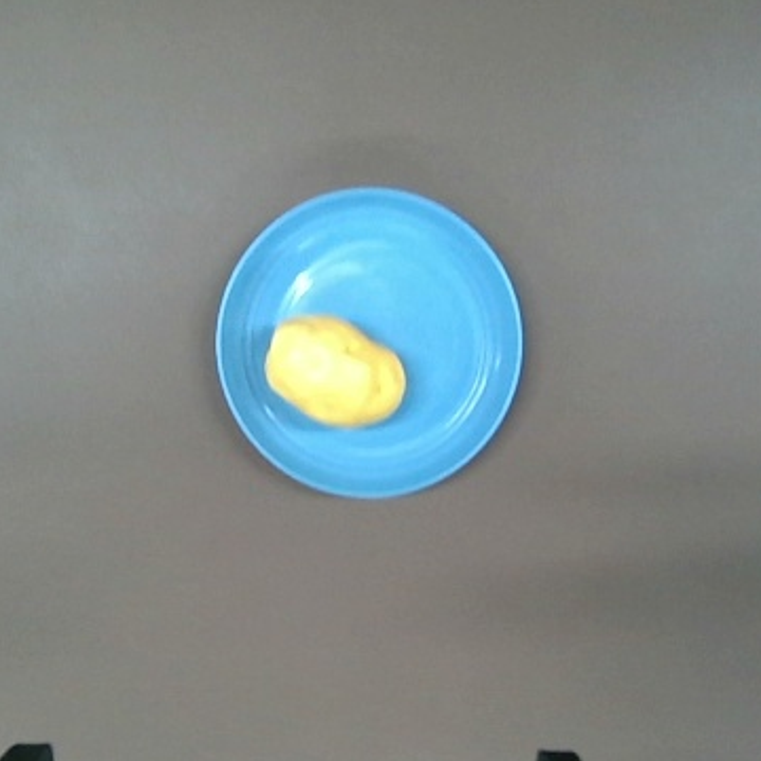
How wide do my fingers need to spread to hold the yellow potato?
2.3 in.
The blue plate — how wide is it in reality?
7.8 in.
How far is it from the yellow potato located at x=347, y=381 over to the blue plate located at x=377, y=258?
3.7 in.
If you measured the yellow potato with a tape, what would you get along its longest side?
3.5 in.
